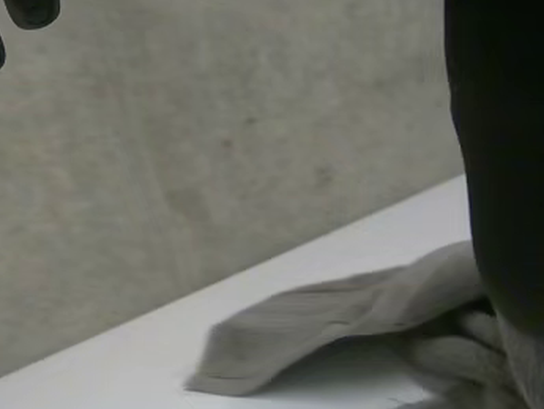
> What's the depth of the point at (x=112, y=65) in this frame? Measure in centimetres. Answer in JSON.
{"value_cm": 64.8}
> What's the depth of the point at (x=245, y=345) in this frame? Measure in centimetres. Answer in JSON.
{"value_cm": 50.2}
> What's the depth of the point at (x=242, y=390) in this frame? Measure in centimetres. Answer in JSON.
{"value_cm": 45.8}
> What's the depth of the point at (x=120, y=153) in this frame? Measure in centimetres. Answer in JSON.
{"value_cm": 66.4}
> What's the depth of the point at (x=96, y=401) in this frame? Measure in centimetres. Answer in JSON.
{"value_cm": 52.4}
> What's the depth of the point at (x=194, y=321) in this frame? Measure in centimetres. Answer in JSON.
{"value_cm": 64.2}
